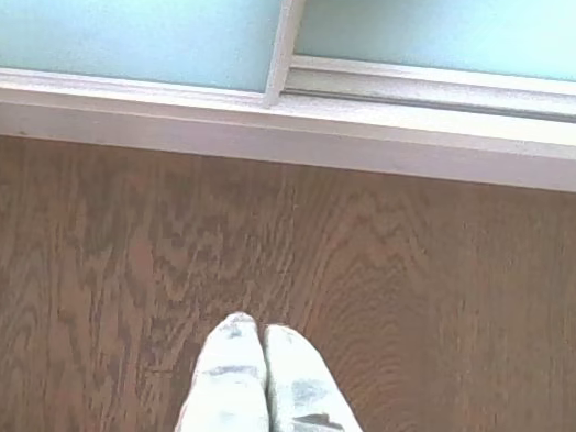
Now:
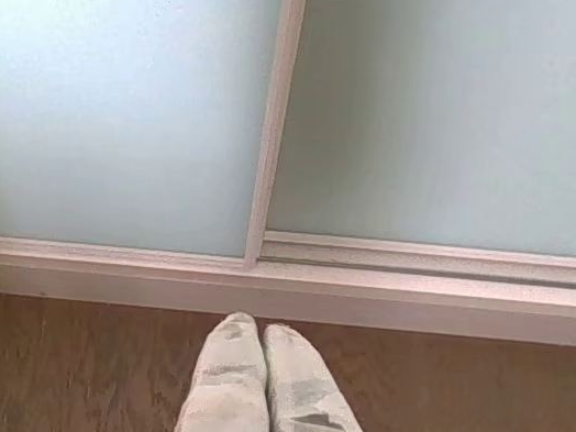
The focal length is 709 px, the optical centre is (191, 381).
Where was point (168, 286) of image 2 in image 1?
[173, 125]
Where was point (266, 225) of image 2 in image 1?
[294, 50]
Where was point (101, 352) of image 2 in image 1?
[95, 206]
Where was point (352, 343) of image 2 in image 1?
[389, 195]
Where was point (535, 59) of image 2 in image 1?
out of view
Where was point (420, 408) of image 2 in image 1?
[463, 275]
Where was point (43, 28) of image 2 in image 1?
out of view
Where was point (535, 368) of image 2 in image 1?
out of view
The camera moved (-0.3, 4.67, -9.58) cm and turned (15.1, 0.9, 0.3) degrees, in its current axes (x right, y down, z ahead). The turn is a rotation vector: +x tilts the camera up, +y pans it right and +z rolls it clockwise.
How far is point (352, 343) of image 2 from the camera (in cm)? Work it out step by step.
Same point in image 1: (389, 195)
Lens distortion: small
With the camera's turn undone = (389, 195) rotated by (-15.1, -0.9, -0.3) degrees = (370, 385)
Parallax in y = 385 - 343 = 42 px
Pixels from centre = 385 - 381 = 4 px
Depth = (focal length × move down - pixels from centre × move ahead) / parallax = (709 × 4.67 - 4 × (-9.58)) / 42 = (3311.03 - (-38.32)) / 42 = 3349.35 / 42 = 79.7 cm
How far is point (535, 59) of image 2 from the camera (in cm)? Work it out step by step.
Same point in image 1: out of view, so can't triangulate
Depth ≈ 52.6 cm
